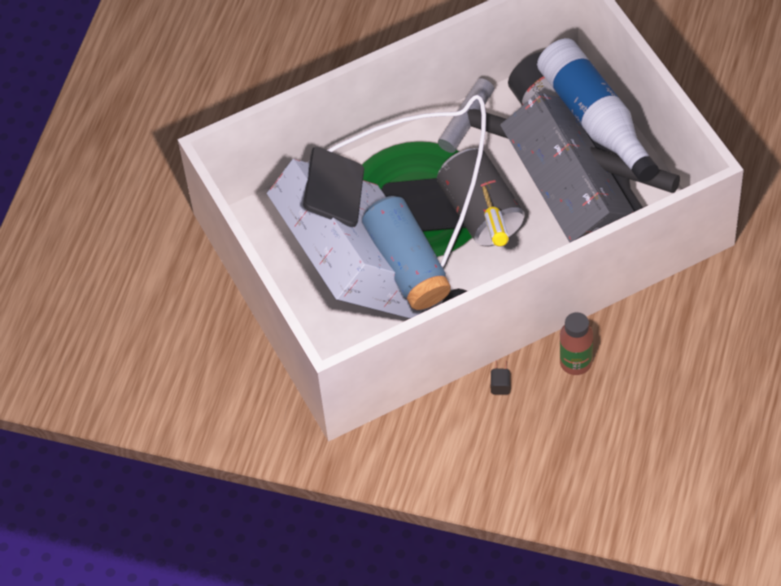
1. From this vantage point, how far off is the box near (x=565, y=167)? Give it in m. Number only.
3.11
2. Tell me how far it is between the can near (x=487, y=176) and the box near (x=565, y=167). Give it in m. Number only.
0.10
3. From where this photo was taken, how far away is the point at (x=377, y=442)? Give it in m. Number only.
3.05
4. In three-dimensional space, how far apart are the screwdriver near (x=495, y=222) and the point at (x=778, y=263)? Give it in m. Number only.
0.41
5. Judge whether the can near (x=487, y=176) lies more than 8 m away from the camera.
No.
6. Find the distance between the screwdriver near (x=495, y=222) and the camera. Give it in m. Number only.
3.01
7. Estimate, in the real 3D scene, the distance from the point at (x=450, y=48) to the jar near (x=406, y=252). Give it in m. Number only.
0.37
